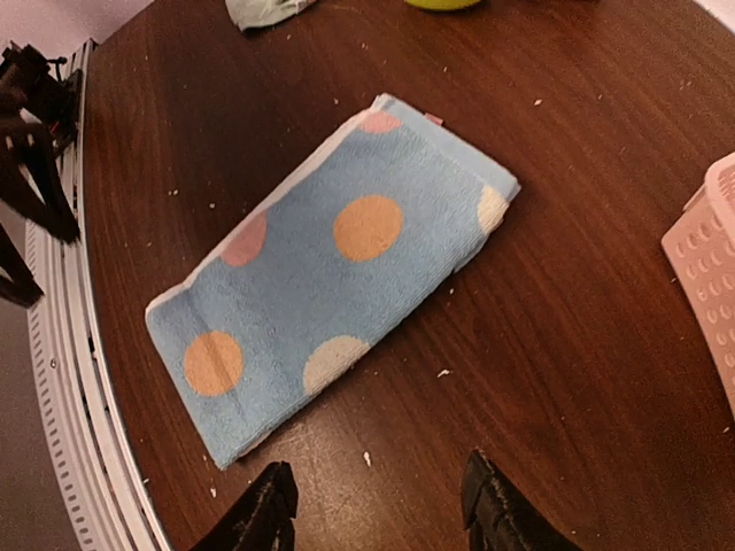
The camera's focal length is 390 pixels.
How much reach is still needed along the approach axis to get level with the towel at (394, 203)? 17.4 cm
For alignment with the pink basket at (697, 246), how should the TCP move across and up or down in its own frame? 17.7 cm to the right and 3.5 cm up
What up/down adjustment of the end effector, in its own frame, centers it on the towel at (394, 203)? 3.0 cm up
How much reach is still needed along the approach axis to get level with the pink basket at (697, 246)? 9.3 cm
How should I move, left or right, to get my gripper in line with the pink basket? right
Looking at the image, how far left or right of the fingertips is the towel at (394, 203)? 1.1 cm to the right
